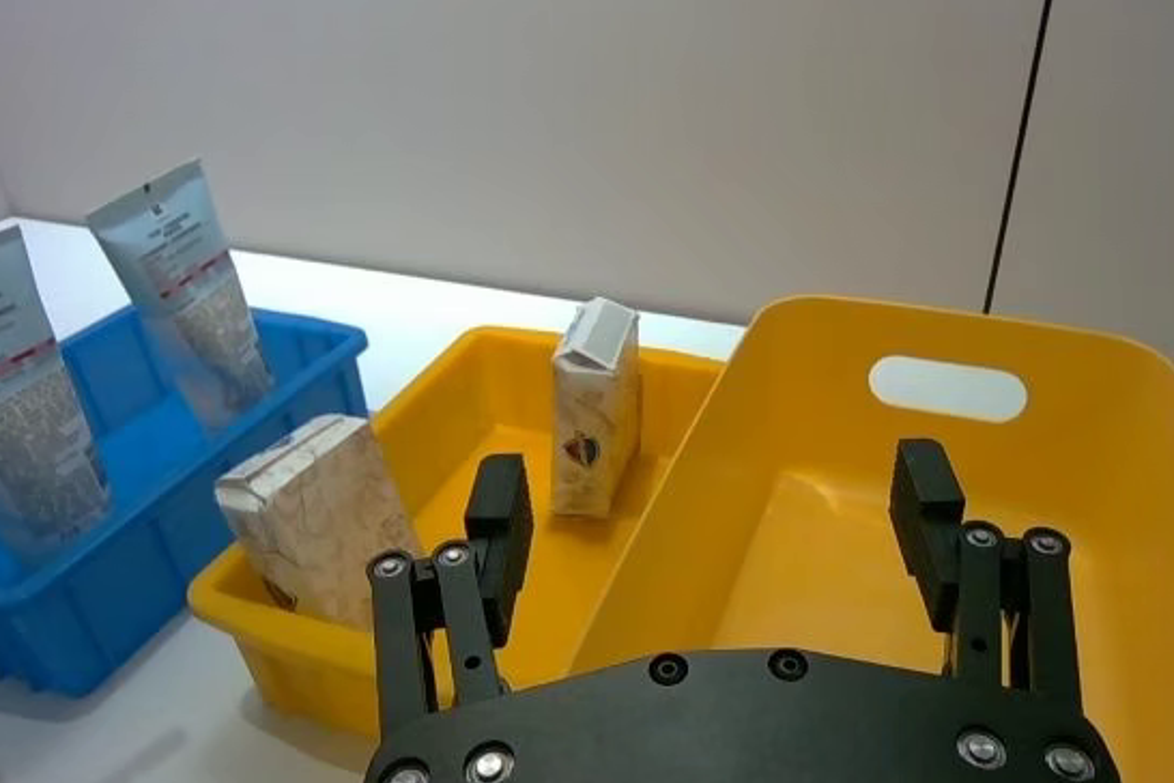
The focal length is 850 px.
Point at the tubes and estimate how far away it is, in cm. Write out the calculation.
Pixel: (188, 285)
Edges: (148, 323), (237, 276)
Span in the image = sqrt((237 - 148)**2 + (323 - 276)**2) = 101 px
Real span ~ 4.9 cm
Depth = focal length * real span / span in the image = 850 * 4.9 / 101 = 41.2 cm
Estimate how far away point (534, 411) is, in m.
0.518
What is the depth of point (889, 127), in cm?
49.0
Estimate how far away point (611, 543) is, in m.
0.446
